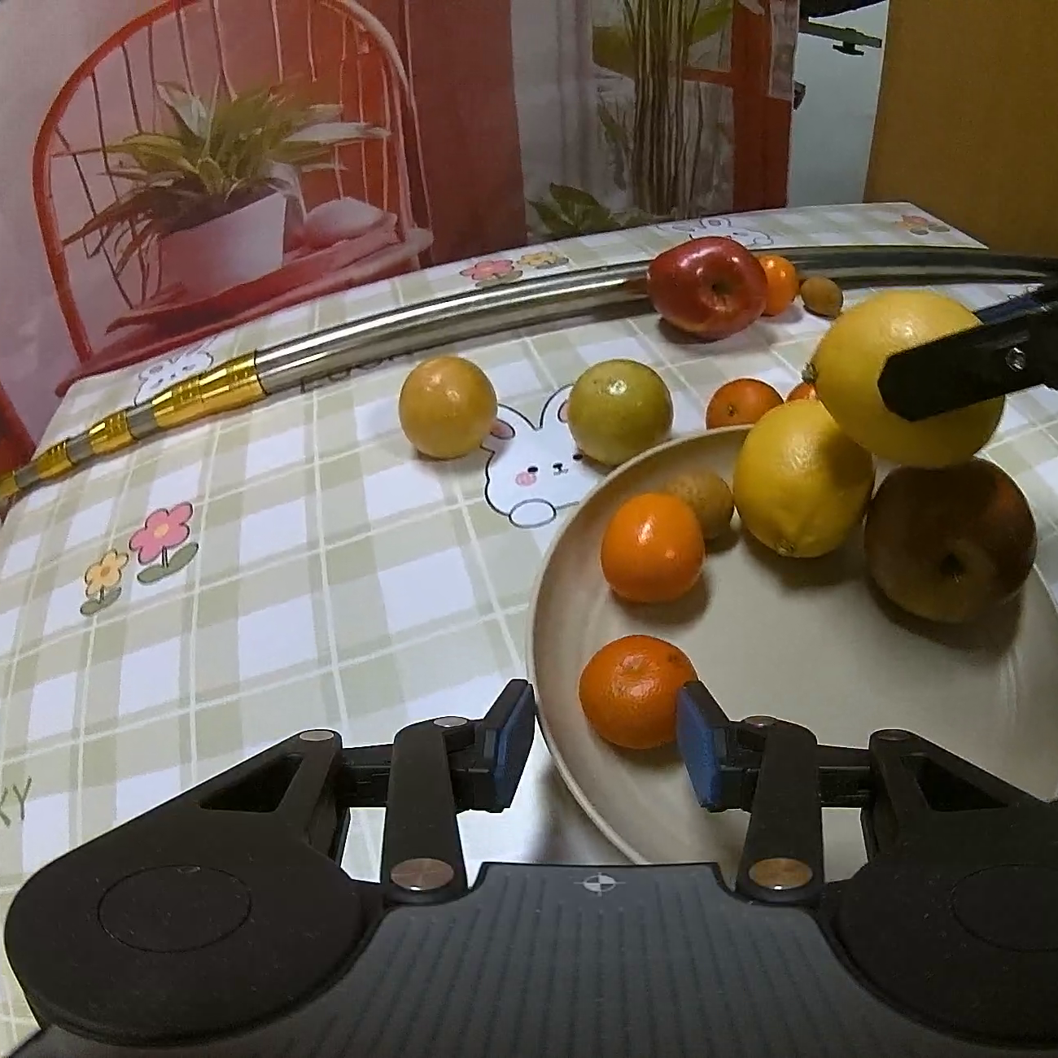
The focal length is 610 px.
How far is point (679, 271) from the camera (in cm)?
29.7
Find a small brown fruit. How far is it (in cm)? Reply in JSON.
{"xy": [703, 505], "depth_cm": 21.0}
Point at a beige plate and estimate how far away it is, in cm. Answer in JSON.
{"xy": [553, 570], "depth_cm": 19.3}
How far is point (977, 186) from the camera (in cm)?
48.6
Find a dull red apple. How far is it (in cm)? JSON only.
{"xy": [951, 550], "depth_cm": 17.2}
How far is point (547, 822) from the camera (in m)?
0.16
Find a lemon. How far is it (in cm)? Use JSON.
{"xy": [801, 481], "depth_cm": 18.9}
